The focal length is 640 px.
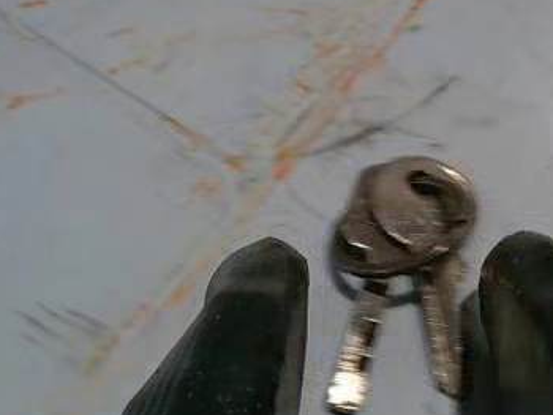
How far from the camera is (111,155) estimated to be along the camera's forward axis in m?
0.140

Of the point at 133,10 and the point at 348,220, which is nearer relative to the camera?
the point at 348,220

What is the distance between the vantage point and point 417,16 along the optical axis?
161mm

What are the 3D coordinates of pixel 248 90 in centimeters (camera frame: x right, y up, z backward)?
(-0.6, 2.7, -14.9)

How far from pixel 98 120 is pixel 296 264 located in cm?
6.6

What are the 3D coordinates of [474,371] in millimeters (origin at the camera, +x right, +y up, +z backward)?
(33, -27, -101)

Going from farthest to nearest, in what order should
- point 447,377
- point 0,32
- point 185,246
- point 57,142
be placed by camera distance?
point 0,32
point 57,142
point 185,246
point 447,377

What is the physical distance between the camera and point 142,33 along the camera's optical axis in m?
0.165

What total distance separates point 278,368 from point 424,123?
0.079m

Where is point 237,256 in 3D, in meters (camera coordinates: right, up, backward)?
(-0.007, -0.009, -0.112)

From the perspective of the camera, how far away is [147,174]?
0.444 ft

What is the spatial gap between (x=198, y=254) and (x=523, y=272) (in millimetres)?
59

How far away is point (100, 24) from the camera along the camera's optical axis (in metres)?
0.169

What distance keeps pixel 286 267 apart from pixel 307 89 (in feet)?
0.197

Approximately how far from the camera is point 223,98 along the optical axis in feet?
0.485

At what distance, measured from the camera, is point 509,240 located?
11.2 cm

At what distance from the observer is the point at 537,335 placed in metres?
0.082

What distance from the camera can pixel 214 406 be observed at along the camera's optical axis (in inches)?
2.50

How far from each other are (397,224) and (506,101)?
0.047 m

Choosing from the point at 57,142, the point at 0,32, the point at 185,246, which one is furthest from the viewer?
the point at 0,32

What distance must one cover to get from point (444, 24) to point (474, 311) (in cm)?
8.2

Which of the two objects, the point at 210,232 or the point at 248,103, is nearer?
the point at 210,232
